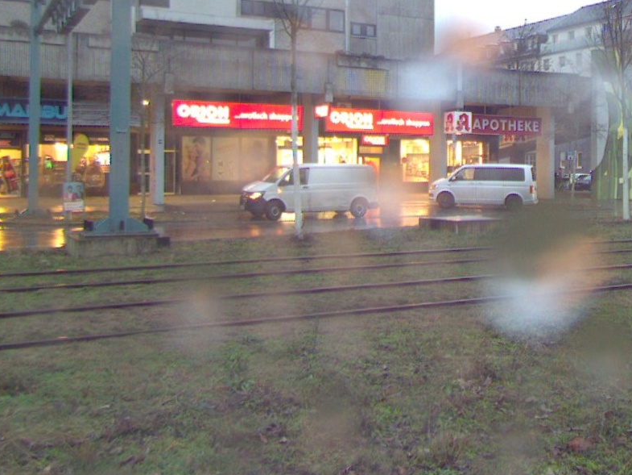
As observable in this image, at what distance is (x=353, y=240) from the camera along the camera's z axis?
47.4 feet

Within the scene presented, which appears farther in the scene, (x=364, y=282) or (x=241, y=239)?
(x=241, y=239)

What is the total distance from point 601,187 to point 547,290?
38.1 metres

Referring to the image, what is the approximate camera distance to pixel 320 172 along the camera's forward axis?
1164 inches

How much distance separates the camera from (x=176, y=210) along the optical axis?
29.5 meters

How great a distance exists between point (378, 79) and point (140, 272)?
1124 inches

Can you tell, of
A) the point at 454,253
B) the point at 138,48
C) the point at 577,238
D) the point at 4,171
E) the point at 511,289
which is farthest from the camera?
the point at 4,171

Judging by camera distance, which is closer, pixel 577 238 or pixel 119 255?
pixel 119 255

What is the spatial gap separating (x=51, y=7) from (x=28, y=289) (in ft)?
55.3

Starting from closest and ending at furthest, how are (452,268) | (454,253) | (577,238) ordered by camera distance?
(452,268), (454,253), (577,238)

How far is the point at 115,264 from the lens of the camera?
37.4ft

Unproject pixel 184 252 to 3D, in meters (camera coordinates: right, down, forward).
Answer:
(-2.01, 0.21, 12.74)

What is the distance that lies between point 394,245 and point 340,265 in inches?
104

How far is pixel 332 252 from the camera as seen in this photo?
1207 cm

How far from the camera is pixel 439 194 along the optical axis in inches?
1368

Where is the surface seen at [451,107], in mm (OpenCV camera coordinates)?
(6726, -6153, 38459)

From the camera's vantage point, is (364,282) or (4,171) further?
(4,171)

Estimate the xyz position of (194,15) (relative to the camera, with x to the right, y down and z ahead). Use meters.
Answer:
(-6.00, -10.61, 39.62)

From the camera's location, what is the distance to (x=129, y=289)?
896 cm

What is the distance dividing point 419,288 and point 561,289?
153cm

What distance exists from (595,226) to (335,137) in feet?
116

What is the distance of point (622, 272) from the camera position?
976 centimetres

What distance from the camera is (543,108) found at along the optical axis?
142 ft
